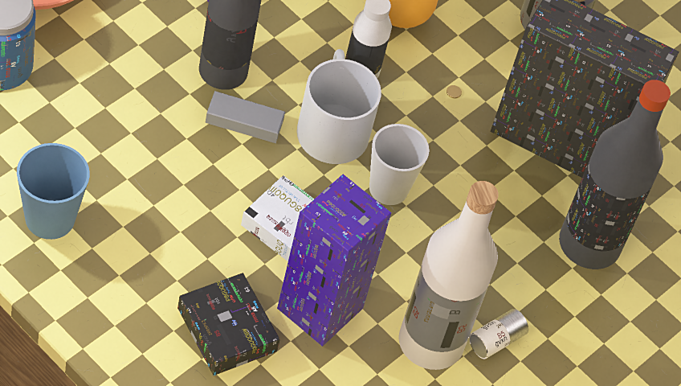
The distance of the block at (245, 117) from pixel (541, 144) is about 0.36 m.
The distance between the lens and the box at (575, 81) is 2.57 m.
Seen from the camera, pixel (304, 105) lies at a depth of 2.61 m.
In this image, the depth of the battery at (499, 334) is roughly 2.51 m.
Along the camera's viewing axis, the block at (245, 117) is 2.64 m out.
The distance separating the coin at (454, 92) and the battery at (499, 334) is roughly 0.36 m.
